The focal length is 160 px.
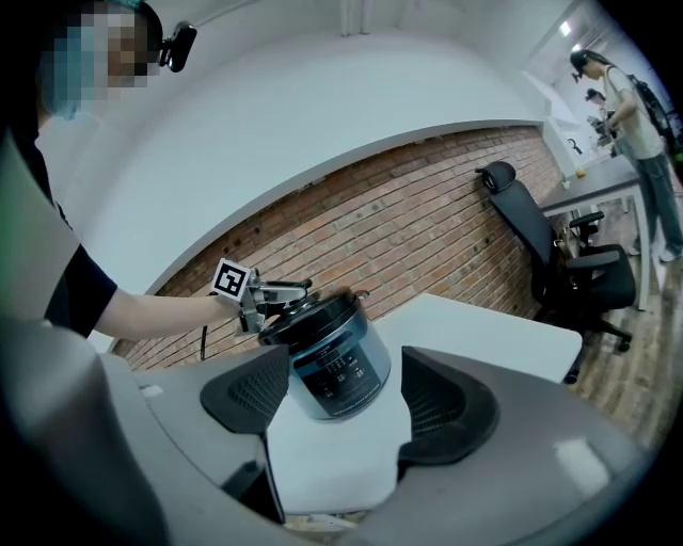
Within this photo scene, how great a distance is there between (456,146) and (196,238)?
4.725 feet

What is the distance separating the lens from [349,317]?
0.280 metres

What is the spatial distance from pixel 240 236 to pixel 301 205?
1.086ft

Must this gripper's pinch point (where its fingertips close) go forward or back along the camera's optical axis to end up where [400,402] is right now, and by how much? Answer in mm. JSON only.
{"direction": "forward", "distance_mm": 132}

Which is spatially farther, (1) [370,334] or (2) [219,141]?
(2) [219,141]

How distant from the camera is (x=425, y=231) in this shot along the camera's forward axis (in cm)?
69.1

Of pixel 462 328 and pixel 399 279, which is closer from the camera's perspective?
pixel 462 328

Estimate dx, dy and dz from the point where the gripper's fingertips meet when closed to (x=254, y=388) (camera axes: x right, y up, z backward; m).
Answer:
(-0.032, 0.000, 0.050)

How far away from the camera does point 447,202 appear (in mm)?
694

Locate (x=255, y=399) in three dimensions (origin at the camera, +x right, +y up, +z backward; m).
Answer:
(-0.039, -0.058, -0.055)

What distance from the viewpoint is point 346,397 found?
229 mm

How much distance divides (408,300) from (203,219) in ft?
3.199

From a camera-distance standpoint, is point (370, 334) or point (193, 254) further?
point (193, 254)

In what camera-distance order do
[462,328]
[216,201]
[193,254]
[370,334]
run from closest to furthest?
[370,334] → [462,328] → [216,201] → [193,254]

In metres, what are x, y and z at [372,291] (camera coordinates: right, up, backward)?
(0.127, -0.096, -0.686)

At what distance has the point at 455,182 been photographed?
69.6 cm

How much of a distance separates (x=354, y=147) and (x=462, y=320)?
0.709 m

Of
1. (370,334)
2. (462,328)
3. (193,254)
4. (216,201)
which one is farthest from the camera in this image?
(193,254)

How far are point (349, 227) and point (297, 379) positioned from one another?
597mm

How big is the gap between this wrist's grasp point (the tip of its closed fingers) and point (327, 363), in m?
0.157

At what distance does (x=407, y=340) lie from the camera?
42.3cm

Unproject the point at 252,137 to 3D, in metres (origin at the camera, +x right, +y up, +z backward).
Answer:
(-0.420, 0.611, -0.559)

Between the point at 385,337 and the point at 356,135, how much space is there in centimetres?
79.2

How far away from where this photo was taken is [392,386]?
28.9cm

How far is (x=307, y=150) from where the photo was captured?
1.832ft

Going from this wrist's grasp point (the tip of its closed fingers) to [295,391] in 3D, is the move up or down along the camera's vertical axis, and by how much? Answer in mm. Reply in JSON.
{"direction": "down", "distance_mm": 166}

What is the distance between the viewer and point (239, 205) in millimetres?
556
